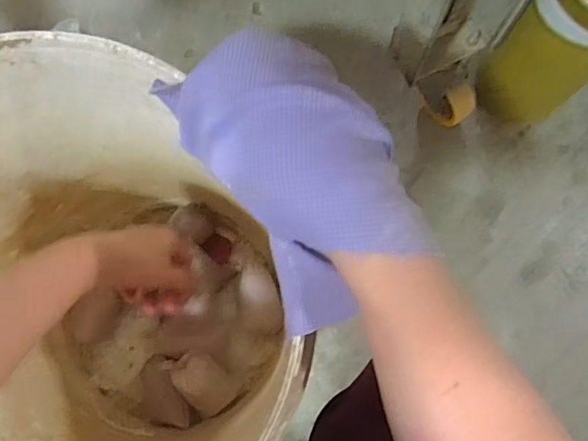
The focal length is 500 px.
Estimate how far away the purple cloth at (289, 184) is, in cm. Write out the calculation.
Opposite edges: (208, 54), (355, 312)
True span ≈ 15.0 cm
Apparent span = √((355 − 208)² + (312 − 54)²) = 297 px
Depth = focal length × true span ÷ apparent span = 500 × 15.0 ÷ 297 = 25.3 cm
